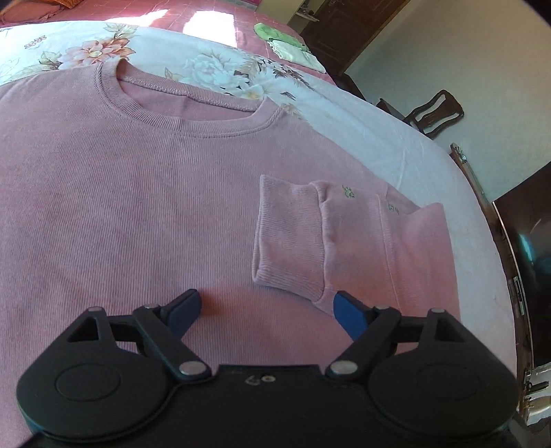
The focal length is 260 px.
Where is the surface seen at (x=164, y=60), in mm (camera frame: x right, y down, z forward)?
(-123, -202, 229)

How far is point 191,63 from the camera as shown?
0.816ft

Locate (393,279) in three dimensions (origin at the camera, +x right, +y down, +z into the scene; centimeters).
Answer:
(11.8, 4.3, 22.2)

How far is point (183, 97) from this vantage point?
214 millimetres

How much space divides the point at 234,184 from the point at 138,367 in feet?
0.524

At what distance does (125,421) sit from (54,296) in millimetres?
112

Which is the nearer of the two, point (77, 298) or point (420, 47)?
point (77, 298)

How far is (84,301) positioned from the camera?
0.366ft

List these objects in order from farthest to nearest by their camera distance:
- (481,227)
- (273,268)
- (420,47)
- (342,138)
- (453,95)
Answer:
(420,47)
(453,95)
(481,227)
(342,138)
(273,268)

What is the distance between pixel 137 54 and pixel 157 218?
22.2 cm

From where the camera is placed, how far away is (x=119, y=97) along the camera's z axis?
178mm

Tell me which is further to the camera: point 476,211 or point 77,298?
point 476,211

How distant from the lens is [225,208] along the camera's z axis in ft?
0.601

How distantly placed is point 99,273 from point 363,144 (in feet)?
1.155

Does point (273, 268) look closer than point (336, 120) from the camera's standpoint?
Yes

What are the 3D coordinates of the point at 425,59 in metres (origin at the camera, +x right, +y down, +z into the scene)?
(1.676, -1.875, 1.885)

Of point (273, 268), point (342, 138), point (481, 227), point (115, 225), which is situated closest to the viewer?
point (115, 225)

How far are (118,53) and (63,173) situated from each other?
0.605 ft

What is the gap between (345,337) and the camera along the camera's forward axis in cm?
18.1

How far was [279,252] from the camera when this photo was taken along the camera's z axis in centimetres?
18.6

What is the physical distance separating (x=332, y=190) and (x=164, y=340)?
208mm

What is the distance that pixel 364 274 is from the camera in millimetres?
210

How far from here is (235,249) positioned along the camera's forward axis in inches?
6.79
